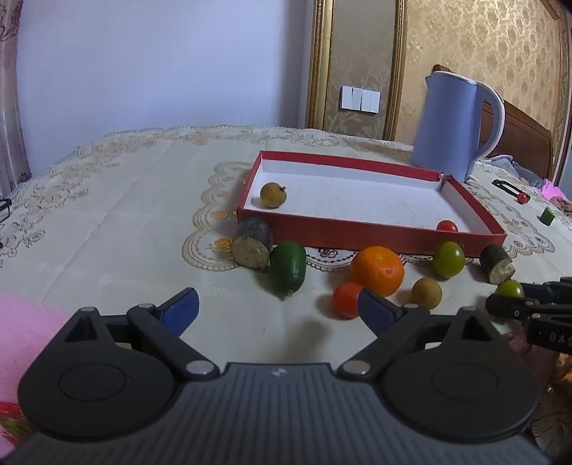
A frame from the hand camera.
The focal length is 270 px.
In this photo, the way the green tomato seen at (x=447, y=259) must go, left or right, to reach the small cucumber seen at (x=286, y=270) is left.
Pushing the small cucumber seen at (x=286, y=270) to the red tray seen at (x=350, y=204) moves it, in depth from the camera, farther
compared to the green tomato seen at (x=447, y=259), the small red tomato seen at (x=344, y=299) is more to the left in this shot.
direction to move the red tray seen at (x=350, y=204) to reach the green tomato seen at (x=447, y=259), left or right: right
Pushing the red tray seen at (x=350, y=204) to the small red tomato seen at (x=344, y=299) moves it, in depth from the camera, closer
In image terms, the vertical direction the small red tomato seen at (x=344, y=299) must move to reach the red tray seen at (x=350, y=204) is up.
